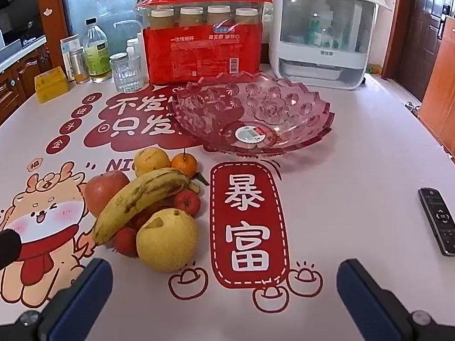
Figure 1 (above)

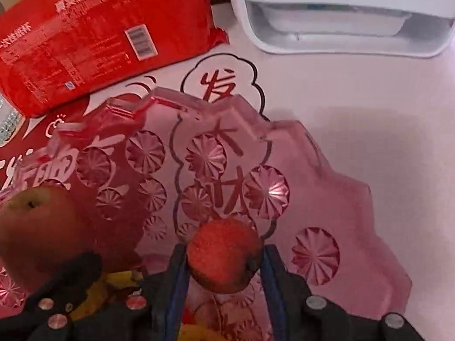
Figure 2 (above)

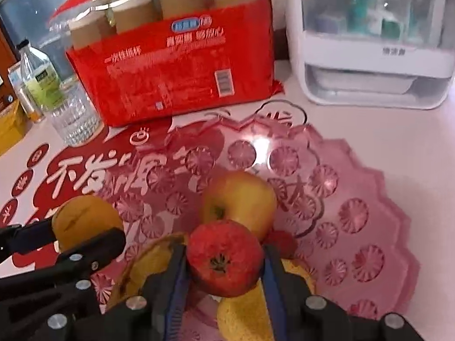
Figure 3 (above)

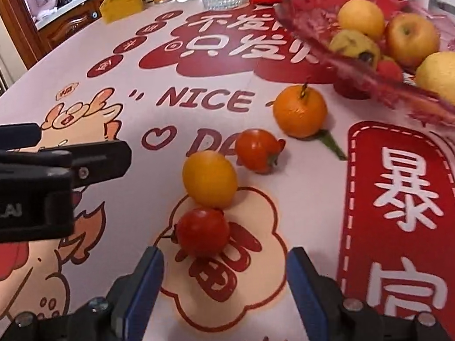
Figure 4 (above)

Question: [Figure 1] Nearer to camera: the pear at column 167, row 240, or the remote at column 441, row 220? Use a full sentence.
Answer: Of the pear at column 167, row 240 and the remote at column 441, row 220, the lower depth value goes to the pear.

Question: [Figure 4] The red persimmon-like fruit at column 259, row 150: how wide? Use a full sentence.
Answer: The red persimmon-like fruit at column 259, row 150 has a width of 3.0 cm.

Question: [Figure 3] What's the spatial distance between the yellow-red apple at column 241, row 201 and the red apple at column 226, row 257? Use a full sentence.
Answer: The distance of the yellow-red apple at column 241, row 201 from the red apple at column 226, row 257 is about 9.6 cm.

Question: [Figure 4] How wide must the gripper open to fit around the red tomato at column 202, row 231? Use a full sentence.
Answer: For the red tomato at column 202, row 231, the width is 2.8 cm.

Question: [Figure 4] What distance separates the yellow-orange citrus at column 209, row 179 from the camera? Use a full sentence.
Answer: The estimated depth of the yellow-orange citrus at column 209, row 179 from the camera is 15.1 cm.

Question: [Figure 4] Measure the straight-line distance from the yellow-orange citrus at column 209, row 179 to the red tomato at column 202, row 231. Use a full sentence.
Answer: The vector from the yellow-orange citrus at column 209, row 179 to the red tomato at column 202, row 231 has a length of 3.1 cm.

